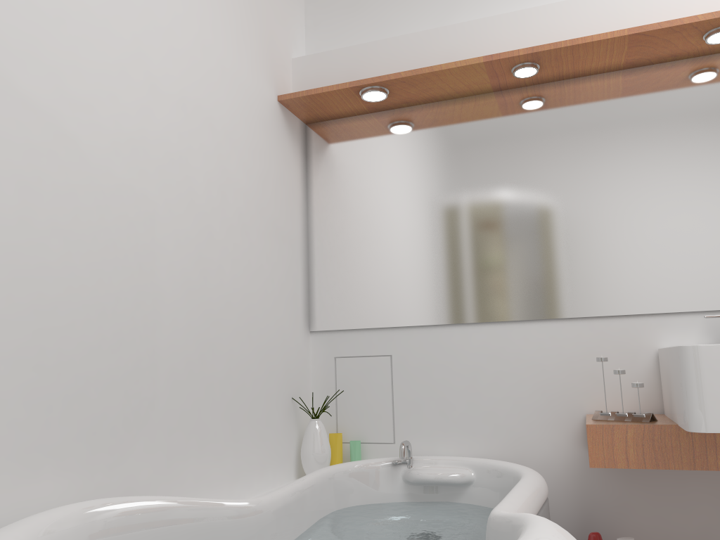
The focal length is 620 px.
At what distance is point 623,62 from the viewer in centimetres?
220

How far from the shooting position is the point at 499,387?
2.26 metres

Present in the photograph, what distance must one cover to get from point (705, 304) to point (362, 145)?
4.56 ft

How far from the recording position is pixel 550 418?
7.19 feet

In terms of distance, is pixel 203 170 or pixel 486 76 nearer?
pixel 203 170

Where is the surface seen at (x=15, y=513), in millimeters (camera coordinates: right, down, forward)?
(-659, 466, 1194)

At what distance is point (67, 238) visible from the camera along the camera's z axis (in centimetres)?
137

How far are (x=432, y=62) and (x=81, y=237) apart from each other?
4.93 ft

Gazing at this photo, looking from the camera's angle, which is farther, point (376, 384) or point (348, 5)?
point (348, 5)

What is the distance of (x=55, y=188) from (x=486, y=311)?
1.51m

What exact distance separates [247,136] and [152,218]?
2.11 feet

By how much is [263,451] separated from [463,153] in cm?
133

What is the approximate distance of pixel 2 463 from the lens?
1175mm

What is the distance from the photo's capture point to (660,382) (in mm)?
2088

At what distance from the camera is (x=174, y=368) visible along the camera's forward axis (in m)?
1.69

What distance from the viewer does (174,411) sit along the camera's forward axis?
65.8 inches

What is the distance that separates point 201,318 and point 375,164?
1053mm

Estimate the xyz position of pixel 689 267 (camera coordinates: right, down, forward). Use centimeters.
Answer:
(111, -1, 210)

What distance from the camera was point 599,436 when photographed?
1.80m

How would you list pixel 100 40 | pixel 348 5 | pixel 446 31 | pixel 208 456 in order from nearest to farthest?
pixel 100 40 → pixel 208 456 → pixel 446 31 → pixel 348 5

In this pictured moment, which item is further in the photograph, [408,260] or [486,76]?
[408,260]

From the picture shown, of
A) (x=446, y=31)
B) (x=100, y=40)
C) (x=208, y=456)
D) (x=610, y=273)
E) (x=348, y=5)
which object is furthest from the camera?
(x=348, y=5)

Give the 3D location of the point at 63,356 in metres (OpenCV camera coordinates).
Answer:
(-0.63, 0.19, 1.33)
